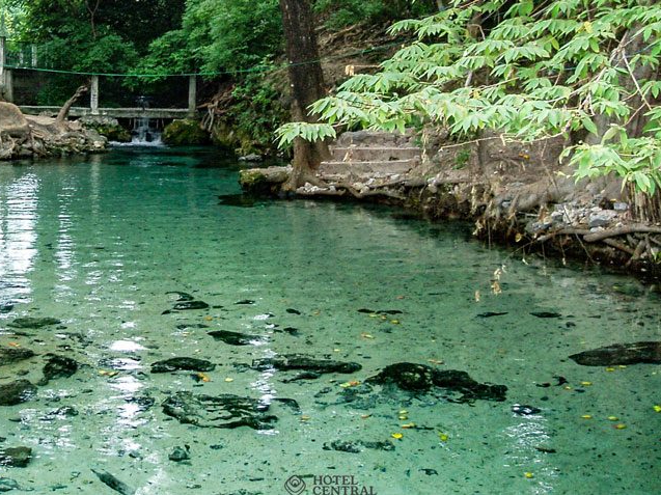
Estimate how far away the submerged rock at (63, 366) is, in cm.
643.9
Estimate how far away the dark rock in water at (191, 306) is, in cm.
819.5
